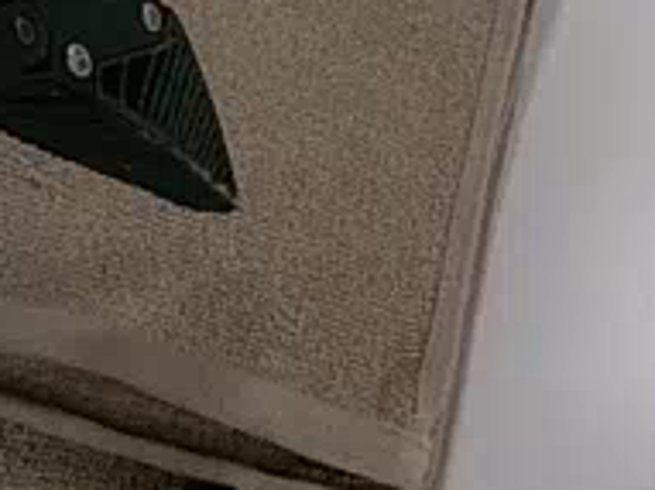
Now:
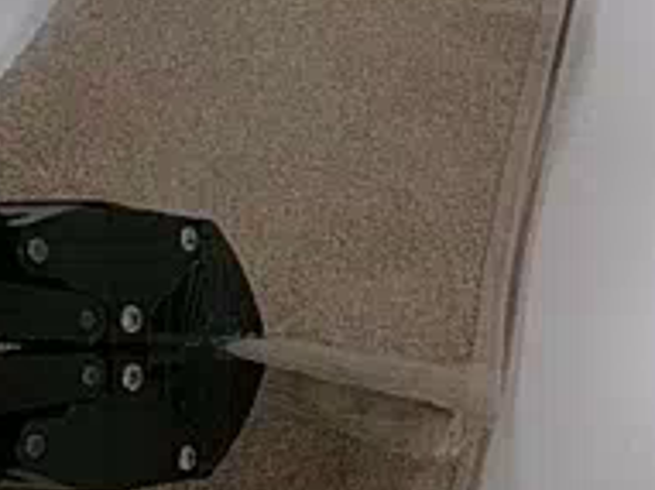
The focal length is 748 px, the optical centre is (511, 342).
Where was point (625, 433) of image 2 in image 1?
[500, 400]
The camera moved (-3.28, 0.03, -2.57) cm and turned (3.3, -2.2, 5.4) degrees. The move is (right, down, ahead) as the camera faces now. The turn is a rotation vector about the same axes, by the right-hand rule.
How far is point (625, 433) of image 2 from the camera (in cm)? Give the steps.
Same point in image 1: (500, 400)
Lens distortion: small
With the camera's turn undone = (500, 400) rotated by (-3.3, 2.2, -5.4) degrees = (536, 443)
Shift in x = 536 - 625 = -89 px
Pixels from centre = 536 - 511 = 25 px
Depth = (focal length × move right - pixels from centre × move ahead) / shift = (748 × (-3.28) - 25 × (-2.57)) / (-89) = (-2453.44 - (-64.25)) / (-89) = -2389.19 / (-89) = 26.8 cm
